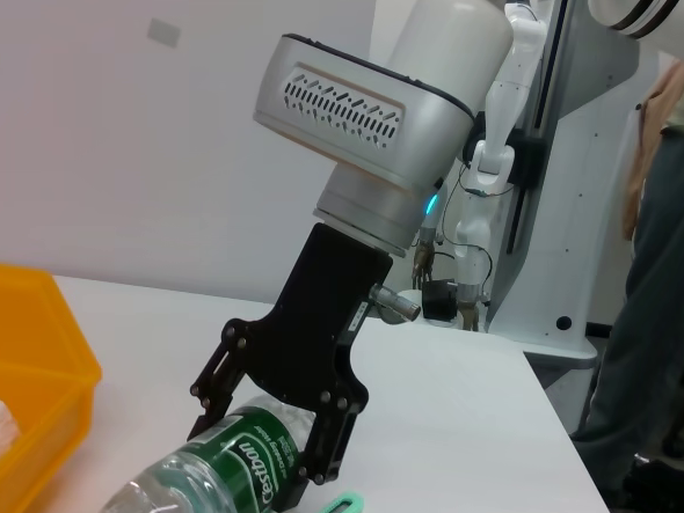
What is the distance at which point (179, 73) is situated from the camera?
0.702 m

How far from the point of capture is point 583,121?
1847 millimetres

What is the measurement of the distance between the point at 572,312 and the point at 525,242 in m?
0.236

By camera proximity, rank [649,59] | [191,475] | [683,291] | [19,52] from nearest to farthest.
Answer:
1. [191,475]
2. [19,52]
3. [683,291]
4. [649,59]

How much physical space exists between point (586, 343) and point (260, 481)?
1792 millimetres

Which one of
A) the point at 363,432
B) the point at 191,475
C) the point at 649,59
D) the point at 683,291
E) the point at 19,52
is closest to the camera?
the point at 191,475

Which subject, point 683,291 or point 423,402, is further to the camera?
point 683,291

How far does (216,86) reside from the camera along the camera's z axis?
0.706m

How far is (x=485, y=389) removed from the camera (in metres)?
0.621

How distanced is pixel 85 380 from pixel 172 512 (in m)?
0.150

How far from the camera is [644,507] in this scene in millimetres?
1649

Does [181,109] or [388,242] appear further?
[181,109]

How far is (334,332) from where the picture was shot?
14.06 inches

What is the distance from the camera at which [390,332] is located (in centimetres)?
71.3

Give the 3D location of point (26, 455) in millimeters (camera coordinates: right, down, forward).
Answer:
(-158, 100, 354)

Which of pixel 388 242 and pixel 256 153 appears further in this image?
pixel 256 153

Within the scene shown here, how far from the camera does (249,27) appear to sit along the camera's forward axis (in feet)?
2.269

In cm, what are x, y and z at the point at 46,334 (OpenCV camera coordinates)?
(-17.5, 4.6, 41.9)

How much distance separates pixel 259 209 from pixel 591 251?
4.637ft

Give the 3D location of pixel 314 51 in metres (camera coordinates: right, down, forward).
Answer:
(-0.013, -0.095, 0.327)

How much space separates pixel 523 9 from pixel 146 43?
4.416 ft

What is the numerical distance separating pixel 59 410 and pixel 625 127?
69.20 inches

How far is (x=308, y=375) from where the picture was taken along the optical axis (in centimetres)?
36.2
